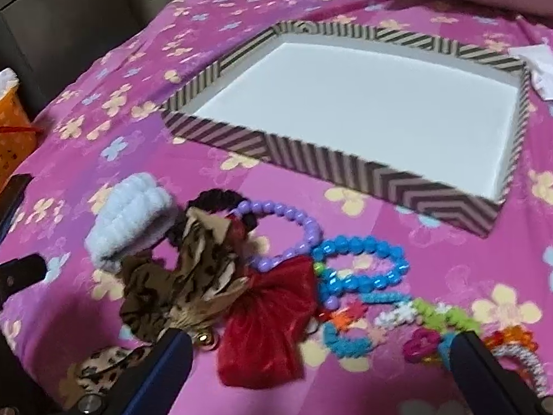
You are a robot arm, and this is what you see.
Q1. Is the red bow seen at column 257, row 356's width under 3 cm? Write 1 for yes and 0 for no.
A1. 0

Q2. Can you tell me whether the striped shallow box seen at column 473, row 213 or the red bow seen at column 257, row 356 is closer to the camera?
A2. The red bow.

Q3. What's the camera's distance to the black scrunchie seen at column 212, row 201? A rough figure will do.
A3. 26 cm.

